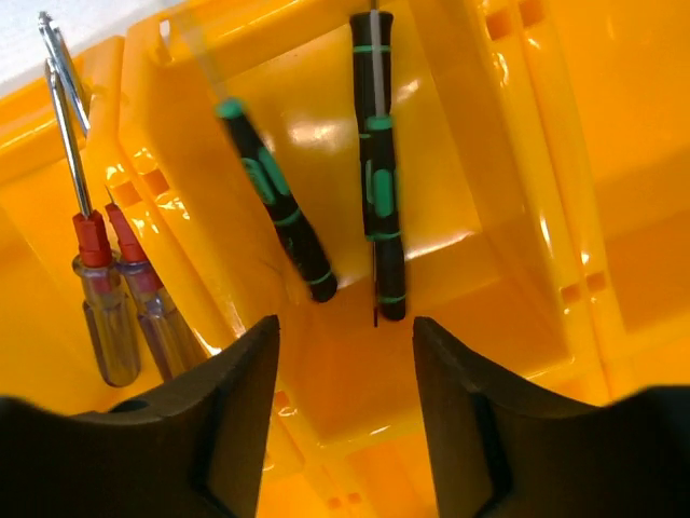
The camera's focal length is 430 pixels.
With respect to the gripper tips, the lateral displacement of the red-handled screwdrivers at [108, 313] is 4 inches to the left.
